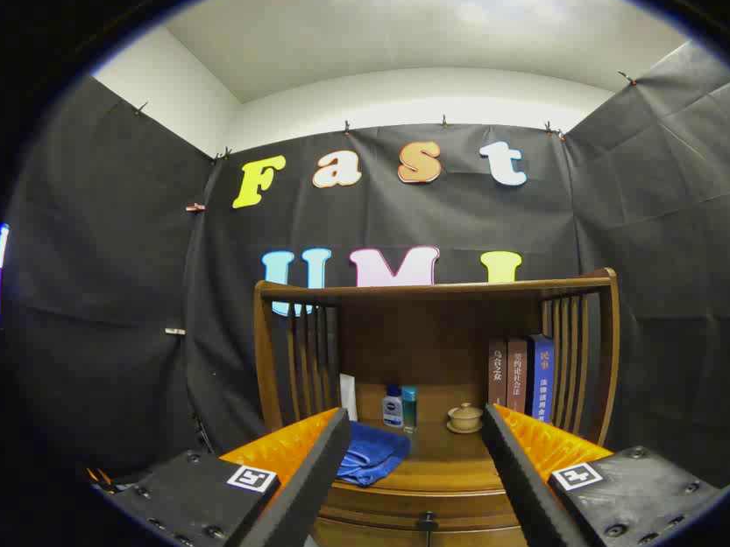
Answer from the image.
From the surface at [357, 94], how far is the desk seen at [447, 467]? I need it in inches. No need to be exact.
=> 82 inches.
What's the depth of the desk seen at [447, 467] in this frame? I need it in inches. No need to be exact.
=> 15 inches.
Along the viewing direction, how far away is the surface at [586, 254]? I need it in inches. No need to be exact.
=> 37 inches.
